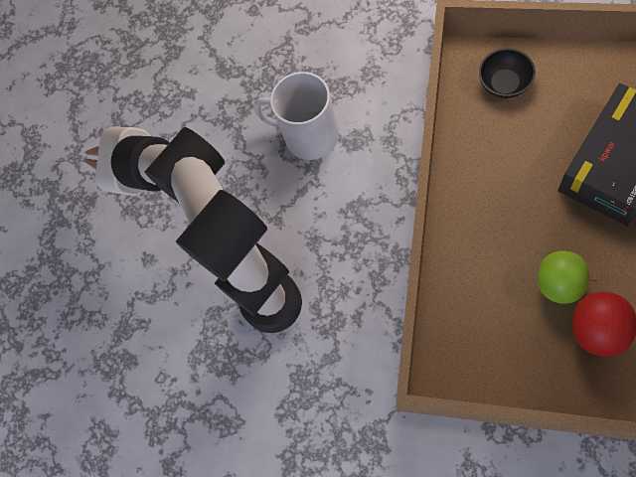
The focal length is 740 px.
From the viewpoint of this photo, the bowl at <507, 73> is 44.2 in away.
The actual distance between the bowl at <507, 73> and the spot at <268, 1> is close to 16.4 in.
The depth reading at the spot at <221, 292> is 42.4 in.
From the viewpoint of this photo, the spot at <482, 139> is 43.2 in away.
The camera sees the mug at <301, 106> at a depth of 44.7 in.
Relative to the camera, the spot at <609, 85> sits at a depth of 43.2 in.
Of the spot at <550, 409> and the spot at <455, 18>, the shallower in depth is the spot at <550, 409>.
